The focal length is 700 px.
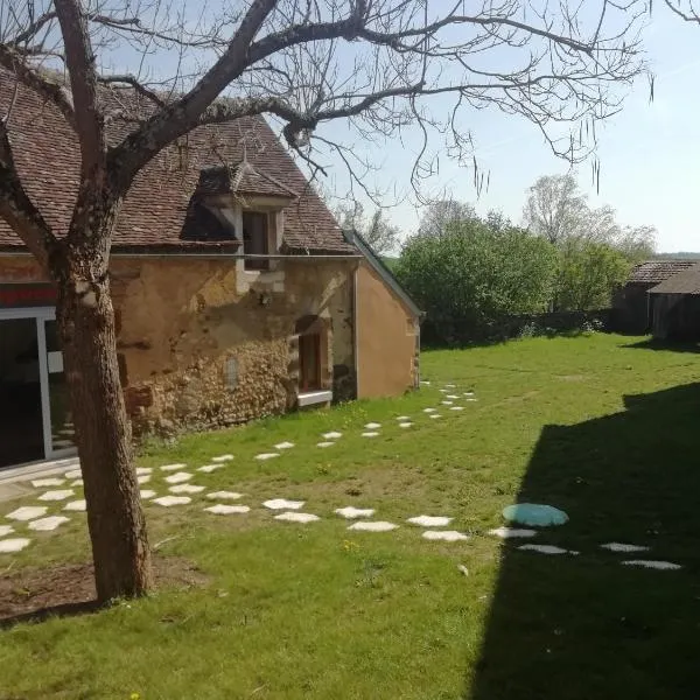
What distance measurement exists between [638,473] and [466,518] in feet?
9.75

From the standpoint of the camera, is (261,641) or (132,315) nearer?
(261,641)

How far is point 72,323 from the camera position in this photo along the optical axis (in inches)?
201

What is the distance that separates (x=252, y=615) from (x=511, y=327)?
25424 mm

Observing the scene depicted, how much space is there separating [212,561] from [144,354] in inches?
223

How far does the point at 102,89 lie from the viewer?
623 cm

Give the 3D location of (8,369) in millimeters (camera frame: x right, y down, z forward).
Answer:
(-5927, 334, 12164)

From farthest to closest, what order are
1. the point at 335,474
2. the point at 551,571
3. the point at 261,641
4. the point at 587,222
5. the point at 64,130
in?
1. the point at 587,222
2. the point at 64,130
3. the point at 335,474
4. the point at 551,571
5. the point at 261,641

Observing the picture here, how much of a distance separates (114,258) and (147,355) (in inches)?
64.4

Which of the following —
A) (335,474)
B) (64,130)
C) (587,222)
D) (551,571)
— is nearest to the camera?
(551,571)

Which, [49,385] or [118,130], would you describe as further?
[118,130]

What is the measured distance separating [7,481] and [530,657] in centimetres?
797

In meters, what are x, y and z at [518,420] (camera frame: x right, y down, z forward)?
(3.14, 1.31, 13.05)

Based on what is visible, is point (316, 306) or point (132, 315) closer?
point (132, 315)

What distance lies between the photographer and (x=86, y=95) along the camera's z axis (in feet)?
17.2

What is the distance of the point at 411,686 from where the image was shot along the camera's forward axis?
3982mm

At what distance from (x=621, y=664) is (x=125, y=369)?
8.75 metres

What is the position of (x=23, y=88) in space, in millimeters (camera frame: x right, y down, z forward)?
(-5555, -4462, 11930)

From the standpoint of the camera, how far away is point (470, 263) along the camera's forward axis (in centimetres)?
2791

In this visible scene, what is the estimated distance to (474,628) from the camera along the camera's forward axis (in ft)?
15.2

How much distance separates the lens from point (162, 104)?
19.6ft

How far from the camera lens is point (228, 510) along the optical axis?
8.12 metres

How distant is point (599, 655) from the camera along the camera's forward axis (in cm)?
419
